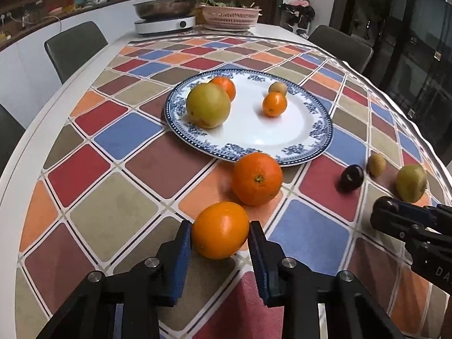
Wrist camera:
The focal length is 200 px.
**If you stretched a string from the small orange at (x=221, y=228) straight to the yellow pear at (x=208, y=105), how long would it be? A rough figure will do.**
129mm.

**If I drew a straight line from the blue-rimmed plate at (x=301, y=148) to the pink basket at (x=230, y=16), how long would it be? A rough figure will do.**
637mm.

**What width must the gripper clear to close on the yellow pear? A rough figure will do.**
47mm.

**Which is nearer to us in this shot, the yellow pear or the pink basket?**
The yellow pear.

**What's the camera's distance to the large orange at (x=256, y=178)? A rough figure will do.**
138mm.

